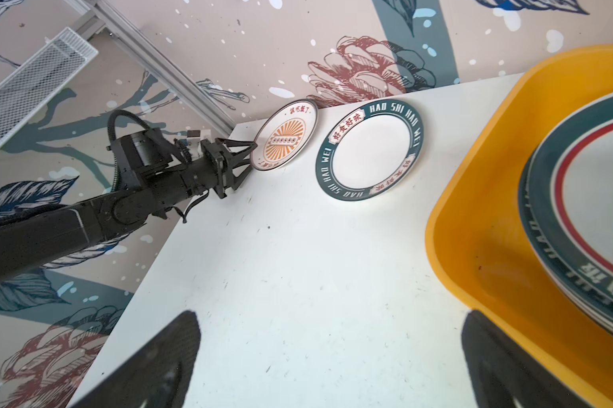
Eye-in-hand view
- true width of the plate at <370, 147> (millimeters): 177
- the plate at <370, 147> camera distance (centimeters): 41.9
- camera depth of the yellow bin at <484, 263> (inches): 10.2
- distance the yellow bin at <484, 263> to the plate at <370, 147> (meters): 0.217
